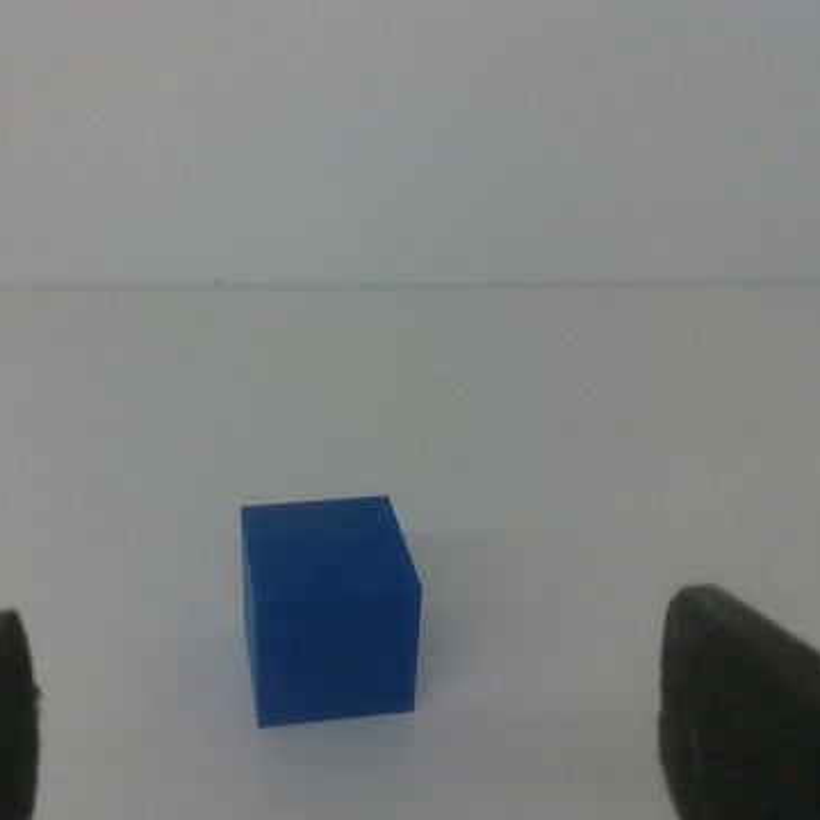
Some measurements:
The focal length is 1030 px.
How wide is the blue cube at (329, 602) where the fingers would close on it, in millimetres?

Maybe 53 mm.

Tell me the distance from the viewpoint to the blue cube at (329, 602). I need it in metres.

Maybe 0.306 m.

